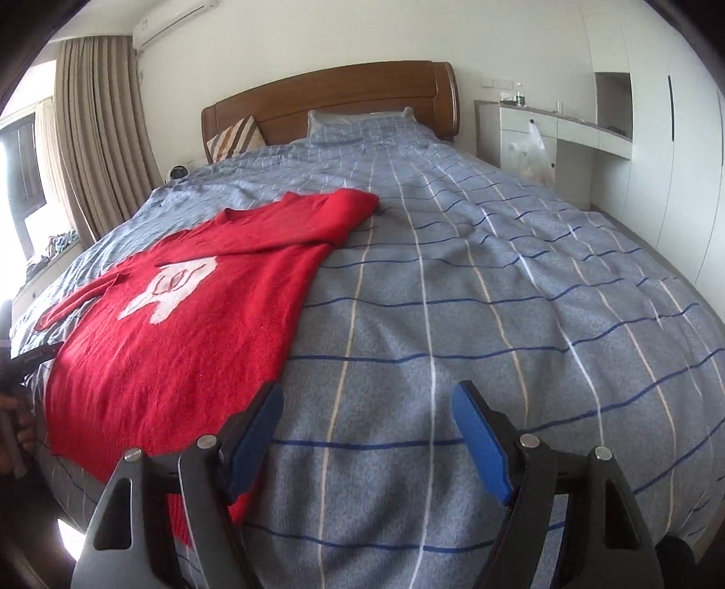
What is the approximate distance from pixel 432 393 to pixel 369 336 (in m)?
0.054

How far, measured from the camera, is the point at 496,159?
135.4 cm

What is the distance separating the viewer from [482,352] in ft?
0.492

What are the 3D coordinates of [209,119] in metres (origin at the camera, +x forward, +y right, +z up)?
(1.435, -1.140, 1.401)

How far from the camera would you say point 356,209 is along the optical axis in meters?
0.311

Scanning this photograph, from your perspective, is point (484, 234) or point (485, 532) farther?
point (484, 234)

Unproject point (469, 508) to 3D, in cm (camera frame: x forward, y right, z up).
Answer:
(9.0, 4.3, -8.2)

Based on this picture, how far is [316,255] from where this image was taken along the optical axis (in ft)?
0.778

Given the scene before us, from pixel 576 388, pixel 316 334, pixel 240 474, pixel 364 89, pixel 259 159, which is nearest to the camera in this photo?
pixel 240 474

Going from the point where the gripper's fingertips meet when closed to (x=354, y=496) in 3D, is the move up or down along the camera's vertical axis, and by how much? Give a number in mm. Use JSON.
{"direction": "down", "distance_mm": 45}

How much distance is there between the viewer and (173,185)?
1.058 m

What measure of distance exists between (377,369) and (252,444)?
0.084 metres

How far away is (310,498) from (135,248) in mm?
619

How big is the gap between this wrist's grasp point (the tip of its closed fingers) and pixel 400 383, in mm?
20

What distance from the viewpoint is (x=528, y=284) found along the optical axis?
19.5 cm

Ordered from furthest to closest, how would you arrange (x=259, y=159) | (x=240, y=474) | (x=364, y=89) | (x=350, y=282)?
(x=364, y=89), (x=259, y=159), (x=350, y=282), (x=240, y=474)

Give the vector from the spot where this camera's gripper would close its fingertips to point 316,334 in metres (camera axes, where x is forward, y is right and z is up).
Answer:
(0.046, -0.033, 0.023)

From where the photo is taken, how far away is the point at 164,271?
29.2cm

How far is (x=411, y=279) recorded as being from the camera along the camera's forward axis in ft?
0.682

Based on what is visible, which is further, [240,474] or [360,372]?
[360,372]

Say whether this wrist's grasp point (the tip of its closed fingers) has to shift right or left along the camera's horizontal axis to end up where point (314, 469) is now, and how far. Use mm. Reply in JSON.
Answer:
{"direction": "left", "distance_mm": 25}

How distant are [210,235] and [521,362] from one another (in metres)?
0.419

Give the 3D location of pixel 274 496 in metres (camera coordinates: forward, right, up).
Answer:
(0.108, -0.044, -0.088)

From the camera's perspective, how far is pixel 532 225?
10.52 inches

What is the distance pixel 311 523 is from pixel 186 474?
7.6cm
